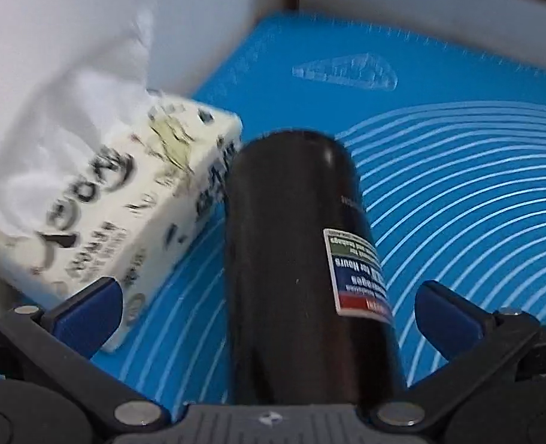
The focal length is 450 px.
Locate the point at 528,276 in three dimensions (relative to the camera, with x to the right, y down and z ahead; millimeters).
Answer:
(142, 33, 220)

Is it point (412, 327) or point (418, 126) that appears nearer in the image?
point (412, 327)

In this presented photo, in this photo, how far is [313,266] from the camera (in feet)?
0.505

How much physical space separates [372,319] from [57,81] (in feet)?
0.511

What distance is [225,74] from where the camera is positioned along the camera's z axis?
1.156ft

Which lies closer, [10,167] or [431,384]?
[431,384]

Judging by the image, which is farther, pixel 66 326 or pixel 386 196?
pixel 386 196

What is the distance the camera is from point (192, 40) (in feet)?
1.081

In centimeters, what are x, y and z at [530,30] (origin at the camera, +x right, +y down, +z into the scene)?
(24.9, -17.7, 34.7)

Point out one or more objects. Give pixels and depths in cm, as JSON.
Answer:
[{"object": "tissue pack", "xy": [104, 205], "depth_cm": 18.4}, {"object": "label", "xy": [355, 271], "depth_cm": 15.5}, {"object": "black vacuum flask cup", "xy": [302, 265], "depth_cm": 15.5}]

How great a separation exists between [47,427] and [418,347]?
178 mm

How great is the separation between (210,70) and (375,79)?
14.1 centimetres

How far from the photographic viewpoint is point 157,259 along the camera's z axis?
0.669ft

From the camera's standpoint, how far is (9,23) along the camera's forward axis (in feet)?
0.561

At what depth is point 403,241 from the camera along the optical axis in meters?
0.240

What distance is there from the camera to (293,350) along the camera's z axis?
0.137m

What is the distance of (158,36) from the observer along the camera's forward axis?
0.286 metres

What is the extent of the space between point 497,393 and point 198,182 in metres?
0.177
